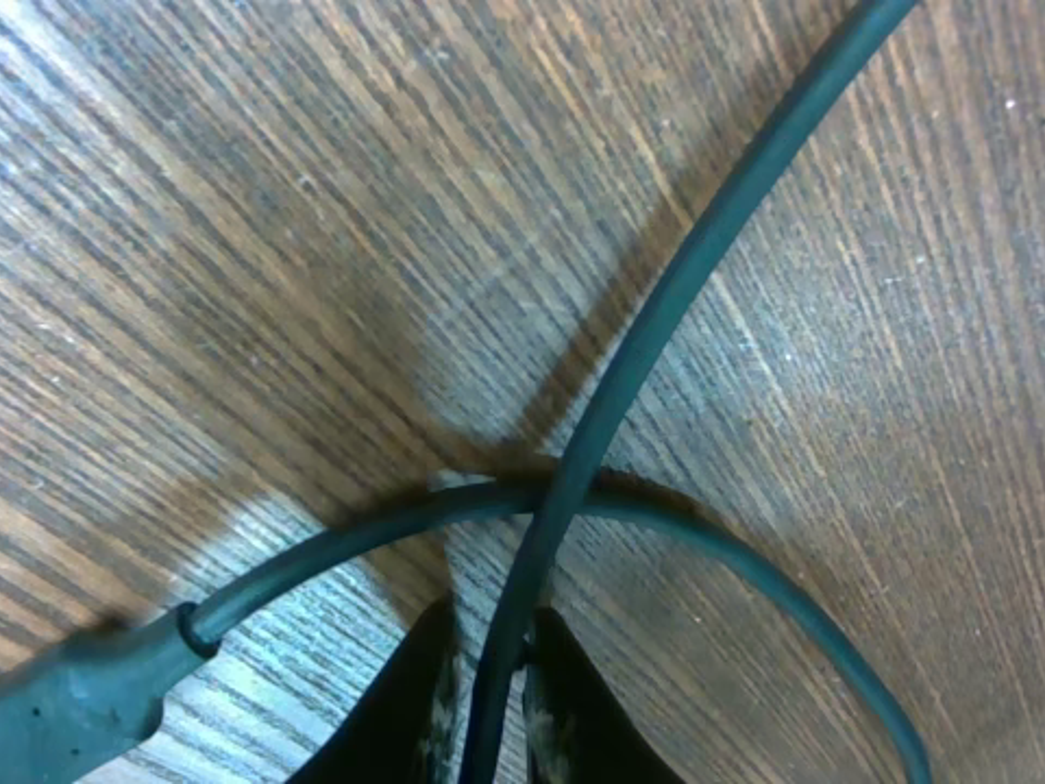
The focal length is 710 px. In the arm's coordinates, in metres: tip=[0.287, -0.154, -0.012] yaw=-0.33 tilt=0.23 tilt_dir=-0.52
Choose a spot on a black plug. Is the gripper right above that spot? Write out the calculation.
Black plug: at (68, 711)
Going straight down, the gripper lands at: (490, 643)
Offset right in the image ~ -0.050 m
Offset up in the image ~ 0.005 m (measured in the arm's xy plane; from this camera angle, the point appears below the landing spot)
Image right, in the arm's axes = (cos(yaw), sin(yaw)) = (cos(-0.33), sin(-0.33)) = (0.946, -0.324)
Image up, in the arm's axes = (-sin(yaw), cos(yaw)) = (0.324, 0.946)
Move = offset right * image right + offset up * image up = -0.050 * (0.946, -0.324) + 0.005 * (0.324, 0.946) = (-0.046, 0.021) m
Target = tip + move = (0.287, -0.154) + (-0.046, 0.021) = (0.241, -0.133) m
Distance to move = sqrt((-0.046)**2 + 0.021**2) = 0.051 m
Lined up (within 0.02 m)? 0.051 >= 0.02, so no
